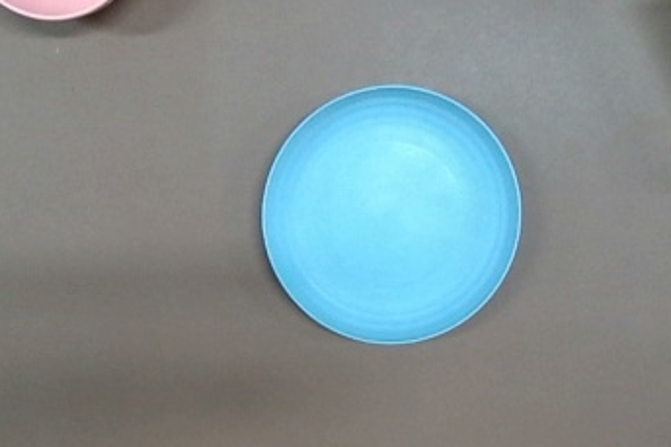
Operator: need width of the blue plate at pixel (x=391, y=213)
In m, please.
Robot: About 0.205 m
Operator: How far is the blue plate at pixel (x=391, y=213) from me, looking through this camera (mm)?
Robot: About 608 mm
